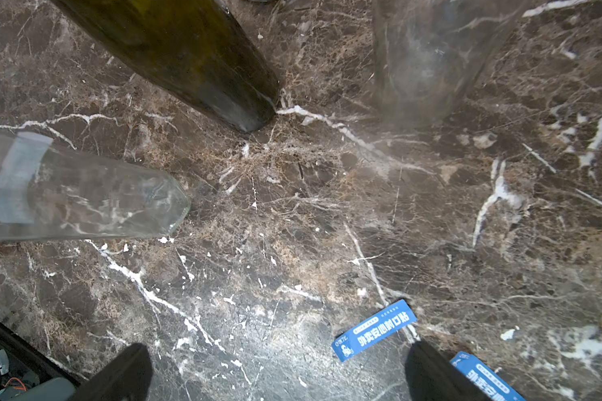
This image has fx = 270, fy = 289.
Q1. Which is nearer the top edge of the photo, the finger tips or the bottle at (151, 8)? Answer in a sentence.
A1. The bottle at (151, 8) is nearer the top of the photo than the finger tips.

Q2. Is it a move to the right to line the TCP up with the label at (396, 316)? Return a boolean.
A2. True

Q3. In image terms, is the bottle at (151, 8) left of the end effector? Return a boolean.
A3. True

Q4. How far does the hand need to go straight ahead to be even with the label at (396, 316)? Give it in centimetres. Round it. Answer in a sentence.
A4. Counting only the direction the gripper points, the label at (396, 316) is ahead of the jaw tips by 11cm.

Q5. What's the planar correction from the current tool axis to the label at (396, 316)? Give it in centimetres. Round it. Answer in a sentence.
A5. Aligning the claw with the label at (396, 316) in gripper coordinates takes 10cm to the right and 10cm down.

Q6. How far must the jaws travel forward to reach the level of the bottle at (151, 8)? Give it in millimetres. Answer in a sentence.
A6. The approach depth from the fingertips to the bottle at (151, 8) is about 108mm.

